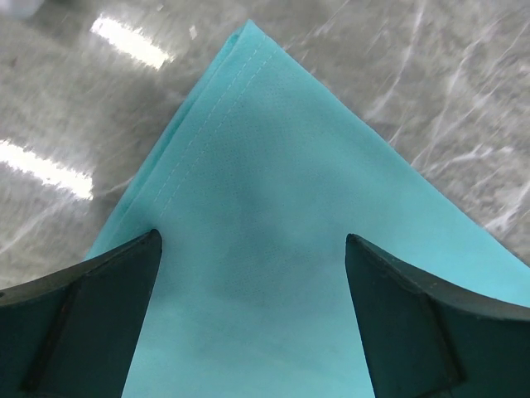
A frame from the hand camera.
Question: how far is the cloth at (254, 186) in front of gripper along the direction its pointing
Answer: About 22 mm.

